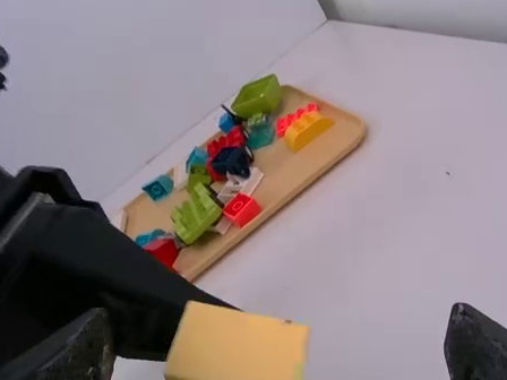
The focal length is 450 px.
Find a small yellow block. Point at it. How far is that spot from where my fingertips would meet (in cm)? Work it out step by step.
Where the fingertips would meet: pixel (280, 330), depth ≈ 9.5 cm
Small yellow block: pixel (312, 123), depth ≈ 55.2 cm
Ahead = object depth - fingertip depth = 55.2 - 9.5 = 45.7 cm
Right of the fingertips ≈ 4.3 cm
Down from the fingertips ≈ -9.0 cm
Distance = √(ahead² + right² + down²) = √(45.7² + 4.3² + (-9.0)²) = 46.8 cm
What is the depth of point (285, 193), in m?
0.486
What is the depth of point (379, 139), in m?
0.490
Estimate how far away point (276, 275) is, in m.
0.419
